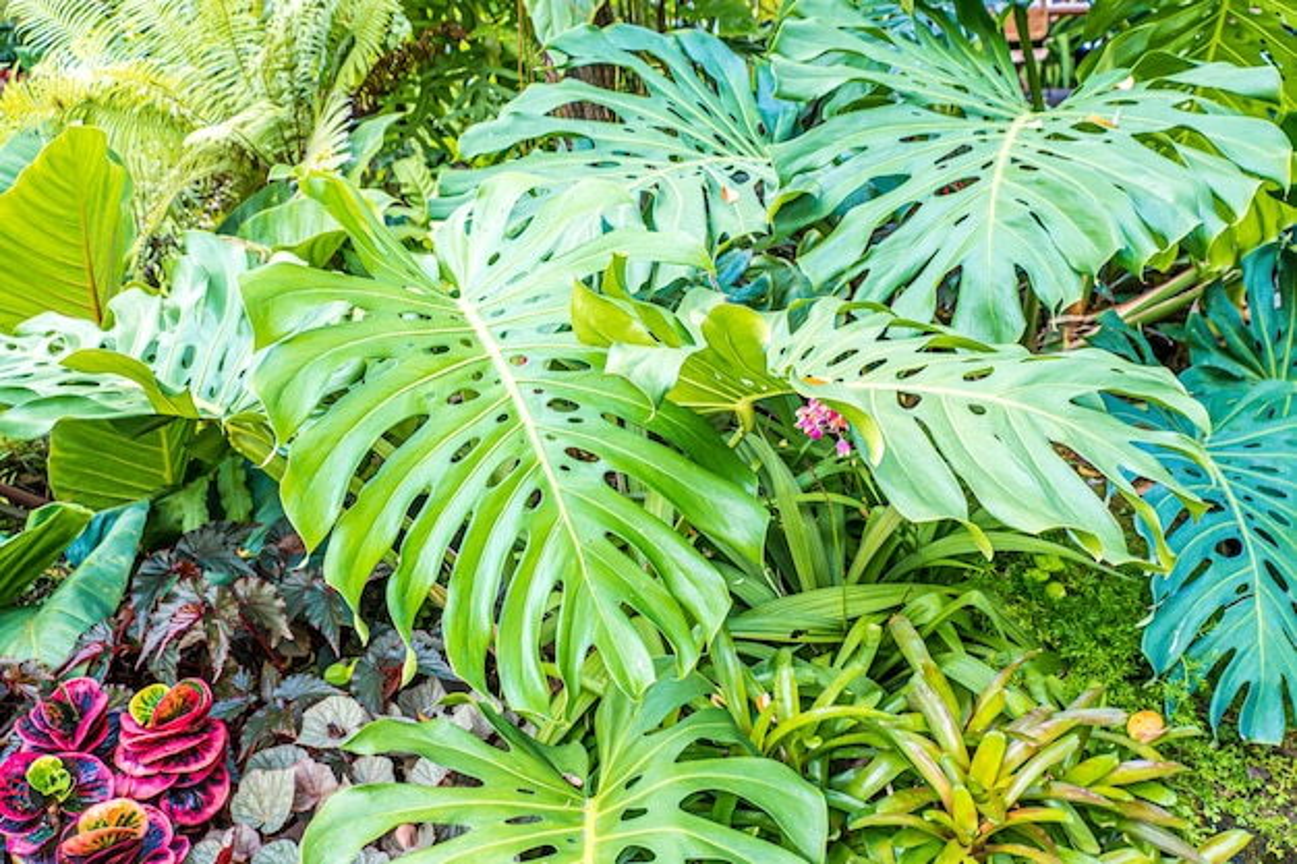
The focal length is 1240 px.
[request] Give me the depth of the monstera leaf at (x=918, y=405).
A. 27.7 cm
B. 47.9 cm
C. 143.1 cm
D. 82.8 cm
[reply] C
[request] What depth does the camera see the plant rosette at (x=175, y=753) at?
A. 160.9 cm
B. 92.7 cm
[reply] A
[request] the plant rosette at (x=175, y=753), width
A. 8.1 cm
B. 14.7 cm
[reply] B
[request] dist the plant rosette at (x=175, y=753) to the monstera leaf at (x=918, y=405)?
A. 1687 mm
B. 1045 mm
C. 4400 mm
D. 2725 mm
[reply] B
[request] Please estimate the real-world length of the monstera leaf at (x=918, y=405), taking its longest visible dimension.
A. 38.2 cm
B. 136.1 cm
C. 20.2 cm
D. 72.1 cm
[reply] D
